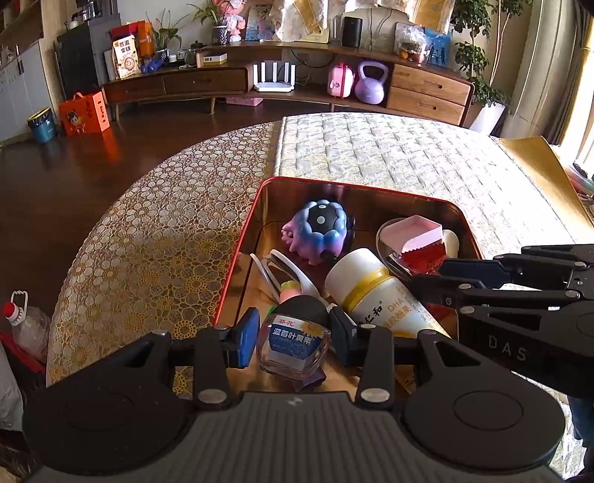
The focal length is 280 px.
Operator: Given the spot at [471, 358] and the spot at [245, 234], return the one closer to the camera. Tell me briefly.
Robot: The spot at [471, 358] sits closer.
Operator: How far into the scene is the spot at [478, 95], counting from the camera? Roughly is fine. Tell me briefly.
Robot: Close to 120 centimetres.
Operator: Give the 3D distance separating the spot at [471, 358] and the spot at [198, 28]. Roughly is fine. Tell me briefly.
Robot: I get 215 centimetres.
Operator: The spot at [478, 95] and the spot at [453, 53]: distance? Roughly is fine. Tell me briefly.
Robot: I get 37 centimetres.
